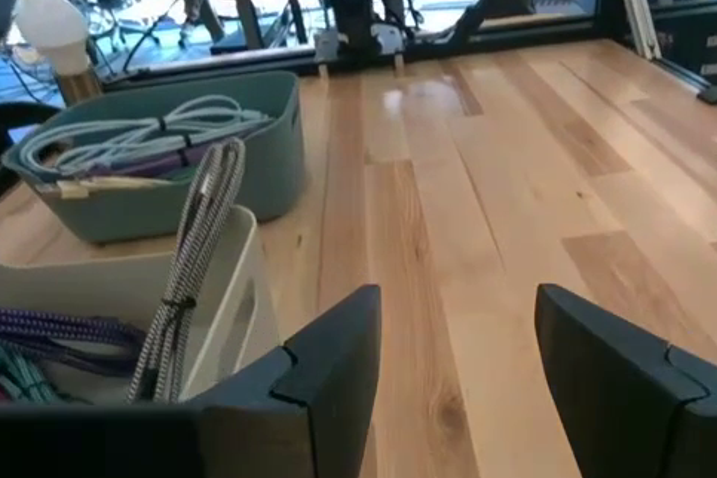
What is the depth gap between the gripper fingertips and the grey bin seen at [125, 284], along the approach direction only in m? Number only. 0.144
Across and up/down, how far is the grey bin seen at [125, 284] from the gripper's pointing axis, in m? left: 0.175, then down: 0.067
